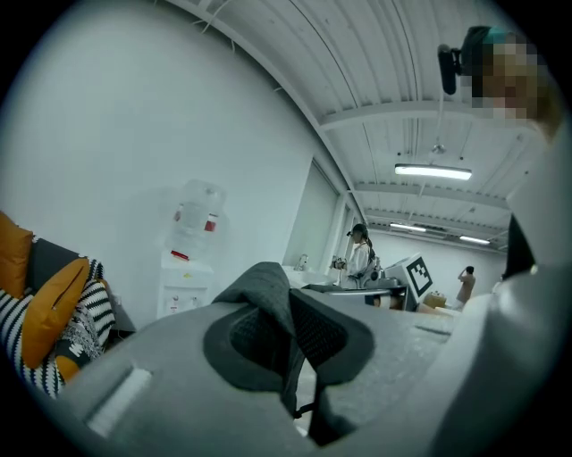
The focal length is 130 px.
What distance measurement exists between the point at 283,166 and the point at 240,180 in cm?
58.8

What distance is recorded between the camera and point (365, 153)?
200.8cm

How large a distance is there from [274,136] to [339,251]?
137.50 inches

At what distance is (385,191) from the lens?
2.56 meters

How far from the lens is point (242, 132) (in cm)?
103.2

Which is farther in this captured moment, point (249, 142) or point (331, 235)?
point (331, 235)

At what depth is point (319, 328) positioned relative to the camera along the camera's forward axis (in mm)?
68

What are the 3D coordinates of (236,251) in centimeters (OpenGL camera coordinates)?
(-45.5, -22.3, -117.5)

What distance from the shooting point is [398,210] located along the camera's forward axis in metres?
3.47

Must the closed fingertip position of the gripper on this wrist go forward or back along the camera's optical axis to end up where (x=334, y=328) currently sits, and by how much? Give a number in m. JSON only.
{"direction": "back", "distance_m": 0.052}

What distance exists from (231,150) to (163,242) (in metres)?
0.88

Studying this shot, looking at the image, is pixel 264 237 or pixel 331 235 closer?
pixel 264 237

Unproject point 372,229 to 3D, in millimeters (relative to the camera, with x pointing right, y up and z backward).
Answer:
(3376, -117, -4792)

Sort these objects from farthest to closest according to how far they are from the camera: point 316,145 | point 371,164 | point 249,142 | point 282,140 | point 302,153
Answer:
point 371,164, point 316,145, point 302,153, point 282,140, point 249,142

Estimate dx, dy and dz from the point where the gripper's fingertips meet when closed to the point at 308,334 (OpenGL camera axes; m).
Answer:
(0.007, -0.020, 0.033)

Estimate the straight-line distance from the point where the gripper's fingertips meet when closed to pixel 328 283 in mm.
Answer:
1771

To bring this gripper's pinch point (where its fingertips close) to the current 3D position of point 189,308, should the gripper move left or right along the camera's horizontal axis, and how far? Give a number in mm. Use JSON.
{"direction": "left", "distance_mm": 593}

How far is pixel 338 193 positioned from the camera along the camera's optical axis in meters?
3.14

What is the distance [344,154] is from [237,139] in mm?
2018

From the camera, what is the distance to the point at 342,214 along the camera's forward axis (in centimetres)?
315.4

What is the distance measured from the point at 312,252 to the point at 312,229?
1.451 feet

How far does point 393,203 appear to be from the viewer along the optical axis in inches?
128.10

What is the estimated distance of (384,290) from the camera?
6.00 inches

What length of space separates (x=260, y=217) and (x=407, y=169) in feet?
7.16

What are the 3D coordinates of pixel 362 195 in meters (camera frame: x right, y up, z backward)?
(2.154, 0.881, -3.484)

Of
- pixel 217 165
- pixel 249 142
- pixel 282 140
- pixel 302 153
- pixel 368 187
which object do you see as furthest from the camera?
pixel 368 187

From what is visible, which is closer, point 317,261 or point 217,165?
point 217,165
